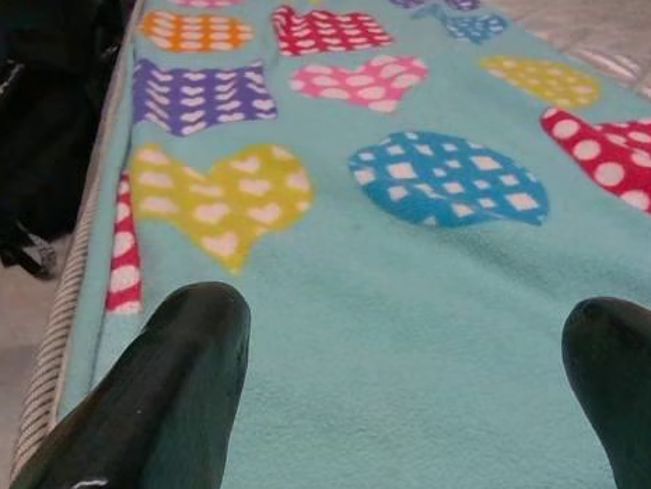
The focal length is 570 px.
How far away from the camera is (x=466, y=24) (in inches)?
27.97

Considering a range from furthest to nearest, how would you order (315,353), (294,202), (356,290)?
(294,202) → (356,290) → (315,353)

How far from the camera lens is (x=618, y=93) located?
53.7 cm

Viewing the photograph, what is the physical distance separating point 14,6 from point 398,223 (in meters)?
0.939

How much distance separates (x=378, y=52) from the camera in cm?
59.3

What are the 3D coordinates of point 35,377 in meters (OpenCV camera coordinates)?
(-0.123, 0.057, 0.250)

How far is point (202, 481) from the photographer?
7.7cm

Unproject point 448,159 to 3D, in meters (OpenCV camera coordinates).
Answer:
(0.087, -0.061, 0.400)

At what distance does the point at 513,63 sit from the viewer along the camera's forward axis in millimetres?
588

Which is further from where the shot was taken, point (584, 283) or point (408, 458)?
point (584, 283)

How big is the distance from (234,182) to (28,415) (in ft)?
0.591

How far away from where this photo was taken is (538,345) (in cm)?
25.1

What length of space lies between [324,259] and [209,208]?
0.269ft

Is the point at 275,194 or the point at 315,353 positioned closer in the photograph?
the point at 315,353

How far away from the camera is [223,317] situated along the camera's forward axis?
90mm

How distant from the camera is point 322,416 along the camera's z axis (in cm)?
21.9

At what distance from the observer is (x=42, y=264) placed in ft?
3.127

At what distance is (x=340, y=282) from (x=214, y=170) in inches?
5.38

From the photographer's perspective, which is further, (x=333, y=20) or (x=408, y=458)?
(x=333, y=20)

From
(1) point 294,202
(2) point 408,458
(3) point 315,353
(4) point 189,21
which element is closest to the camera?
(2) point 408,458

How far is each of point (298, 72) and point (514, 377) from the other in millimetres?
392

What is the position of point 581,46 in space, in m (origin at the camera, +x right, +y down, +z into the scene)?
(0.311, -0.241, 0.679)

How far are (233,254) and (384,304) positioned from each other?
86 mm
